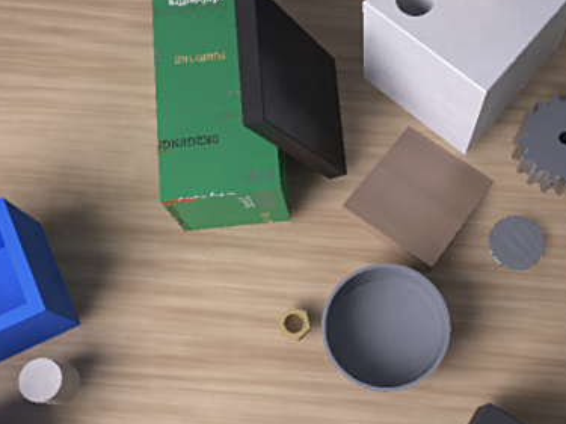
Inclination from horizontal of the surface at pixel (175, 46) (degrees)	0
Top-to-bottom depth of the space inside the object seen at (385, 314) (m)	0.02
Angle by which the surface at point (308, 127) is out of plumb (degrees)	23
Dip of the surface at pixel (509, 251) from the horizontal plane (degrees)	0
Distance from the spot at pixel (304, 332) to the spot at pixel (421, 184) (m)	0.09
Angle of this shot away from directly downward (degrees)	17
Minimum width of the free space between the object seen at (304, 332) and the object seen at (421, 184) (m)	0.05
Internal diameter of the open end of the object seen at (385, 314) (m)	0.05
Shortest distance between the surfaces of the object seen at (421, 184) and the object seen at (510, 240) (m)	0.01
